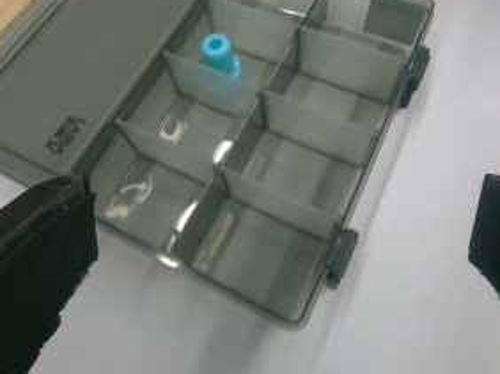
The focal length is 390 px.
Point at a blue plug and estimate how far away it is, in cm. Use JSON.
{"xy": [222, 54], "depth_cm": 22.3}
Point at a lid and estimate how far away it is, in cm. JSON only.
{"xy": [75, 64], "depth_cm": 27.4}
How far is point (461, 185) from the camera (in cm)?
22.0
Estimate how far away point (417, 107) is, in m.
0.24
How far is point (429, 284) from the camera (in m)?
0.20
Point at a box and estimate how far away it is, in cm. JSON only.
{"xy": [289, 117], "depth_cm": 21.5}
